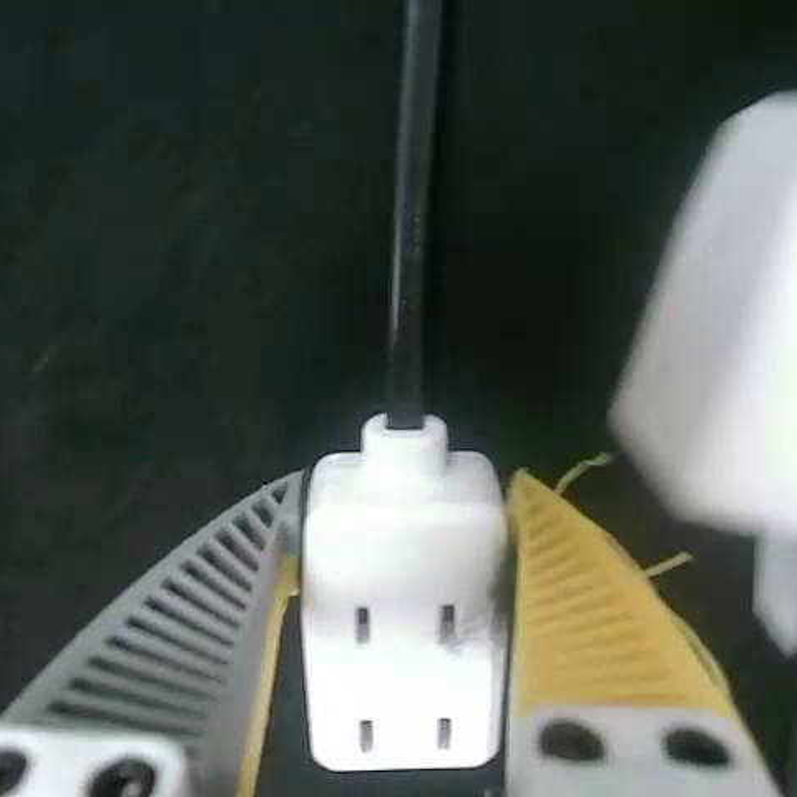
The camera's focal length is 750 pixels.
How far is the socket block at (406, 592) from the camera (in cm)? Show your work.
Actual size ≈ 2.8 cm
Endpoints: (303, 592), (497, 592)
Apparent size = 497 - 303 = 194 px
Distance from the camera = focal length * actual size / apparent size = 750 * 2.8 / 194 = 10.8 cm
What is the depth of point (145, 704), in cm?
8.1
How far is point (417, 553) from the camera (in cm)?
10.8
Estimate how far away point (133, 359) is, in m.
0.11
